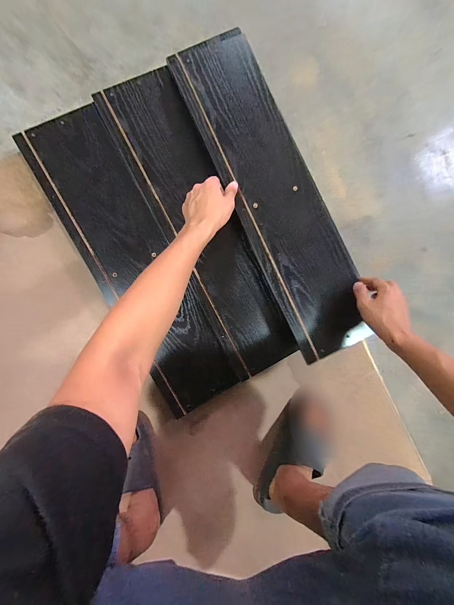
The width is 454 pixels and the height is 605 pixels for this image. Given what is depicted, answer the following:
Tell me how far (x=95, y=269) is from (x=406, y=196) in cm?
88.8

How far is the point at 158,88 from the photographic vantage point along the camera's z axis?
1.717ft

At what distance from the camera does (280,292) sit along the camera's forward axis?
19.89 inches

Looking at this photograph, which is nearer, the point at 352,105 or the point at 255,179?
the point at 255,179

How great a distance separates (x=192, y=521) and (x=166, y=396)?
0.307 meters

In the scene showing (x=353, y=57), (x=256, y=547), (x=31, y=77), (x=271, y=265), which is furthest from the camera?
(x=353, y=57)

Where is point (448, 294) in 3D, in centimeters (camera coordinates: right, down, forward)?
(69.0, -2.5, 76.4)

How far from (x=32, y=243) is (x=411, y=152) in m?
1.042

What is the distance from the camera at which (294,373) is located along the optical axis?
601mm

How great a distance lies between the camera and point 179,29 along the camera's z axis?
2.225 feet

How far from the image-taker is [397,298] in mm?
448

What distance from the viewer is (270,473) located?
57.2cm

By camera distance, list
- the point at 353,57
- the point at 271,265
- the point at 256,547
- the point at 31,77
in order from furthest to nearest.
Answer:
the point at 353,57 > the point at 31,77 > the point at 256,547 > the point at 271,265

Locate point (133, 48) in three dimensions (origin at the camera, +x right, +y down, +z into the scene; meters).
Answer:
(-0.254, -0.695, 0.671)

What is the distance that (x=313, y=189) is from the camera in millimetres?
515

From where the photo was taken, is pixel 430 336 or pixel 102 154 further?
pixel 430 336

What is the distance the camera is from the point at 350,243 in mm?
729

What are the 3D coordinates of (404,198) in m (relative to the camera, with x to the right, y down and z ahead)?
(0.536, -0.313, 0.743)

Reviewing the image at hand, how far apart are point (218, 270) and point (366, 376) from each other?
0.456 m

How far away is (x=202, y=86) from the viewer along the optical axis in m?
0.503

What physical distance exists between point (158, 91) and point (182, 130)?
0.098 metres

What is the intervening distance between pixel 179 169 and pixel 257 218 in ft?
0.657

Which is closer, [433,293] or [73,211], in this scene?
[73,211]
